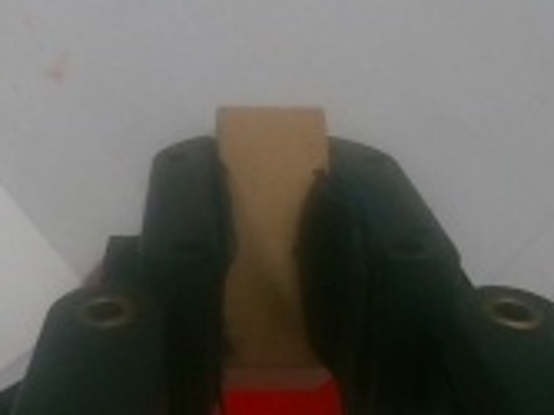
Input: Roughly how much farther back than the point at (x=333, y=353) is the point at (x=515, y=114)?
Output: About 14.7 cm
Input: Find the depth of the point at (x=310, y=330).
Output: About 9.7 cm
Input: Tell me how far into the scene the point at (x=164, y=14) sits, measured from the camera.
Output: About 24.1 cm
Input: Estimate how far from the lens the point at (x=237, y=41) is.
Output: About 23.9 cm
